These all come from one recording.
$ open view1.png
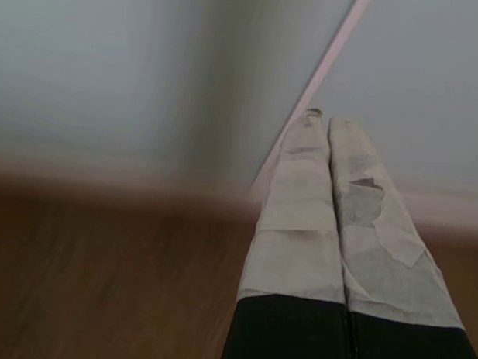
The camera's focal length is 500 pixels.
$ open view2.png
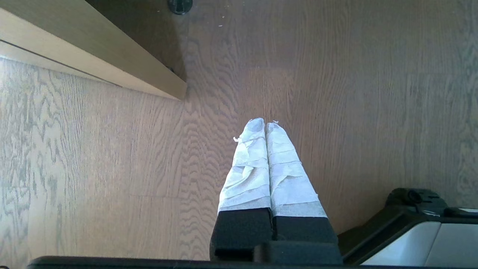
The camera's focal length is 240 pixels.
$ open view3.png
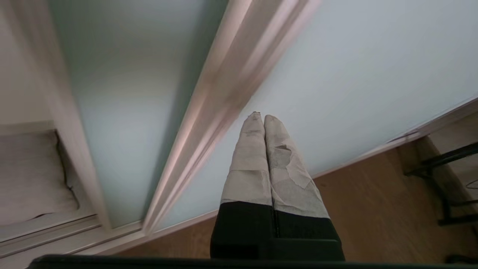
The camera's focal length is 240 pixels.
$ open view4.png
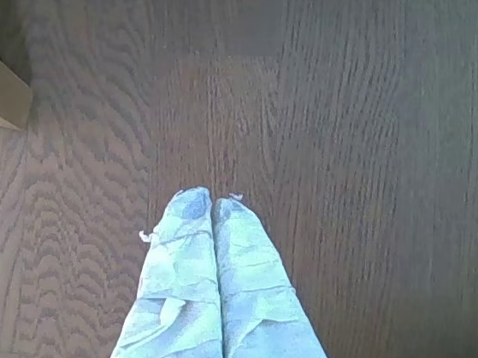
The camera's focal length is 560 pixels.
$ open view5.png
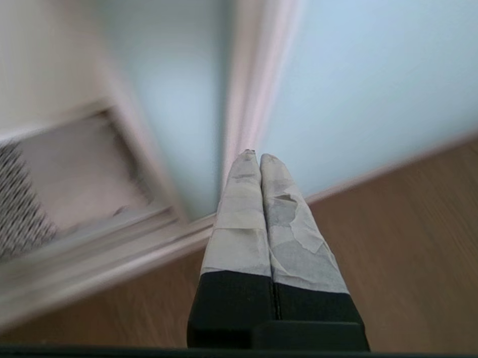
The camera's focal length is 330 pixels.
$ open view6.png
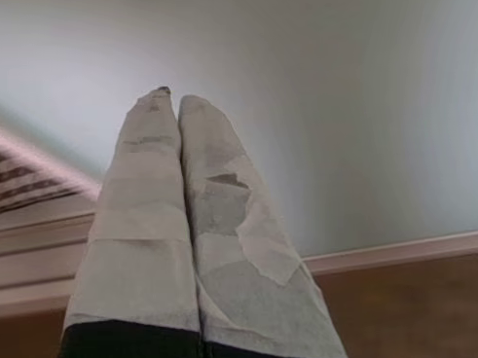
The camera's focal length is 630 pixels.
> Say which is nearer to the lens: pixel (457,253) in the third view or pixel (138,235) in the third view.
pixel (138,235) in the third view
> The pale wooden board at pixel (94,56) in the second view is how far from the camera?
26.3 centimetres
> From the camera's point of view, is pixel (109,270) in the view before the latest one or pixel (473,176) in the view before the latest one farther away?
pixel (473,176) in the view before the latest one
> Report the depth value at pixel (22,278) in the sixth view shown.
76.0 centimetres
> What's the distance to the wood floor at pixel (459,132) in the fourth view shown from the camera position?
63.6 centimetres
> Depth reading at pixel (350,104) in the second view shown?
59.0 centimetres
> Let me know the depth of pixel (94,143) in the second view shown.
59.7 centimetres
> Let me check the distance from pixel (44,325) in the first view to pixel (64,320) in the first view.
2.7 centimetres
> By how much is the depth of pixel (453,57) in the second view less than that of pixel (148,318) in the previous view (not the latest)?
16.0 centimetres
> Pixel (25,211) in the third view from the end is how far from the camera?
56.5 centimetres
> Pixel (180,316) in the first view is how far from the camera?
80.6 centimetres
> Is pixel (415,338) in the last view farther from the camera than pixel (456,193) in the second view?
yes
